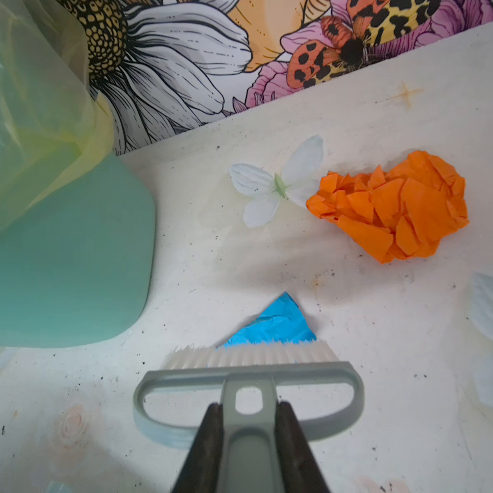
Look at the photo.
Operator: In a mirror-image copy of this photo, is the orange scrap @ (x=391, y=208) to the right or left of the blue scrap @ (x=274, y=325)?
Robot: left
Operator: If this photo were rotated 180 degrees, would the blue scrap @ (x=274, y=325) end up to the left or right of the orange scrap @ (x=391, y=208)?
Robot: right
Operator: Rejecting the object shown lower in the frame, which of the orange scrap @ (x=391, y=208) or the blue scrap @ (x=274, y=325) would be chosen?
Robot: the orange scrap
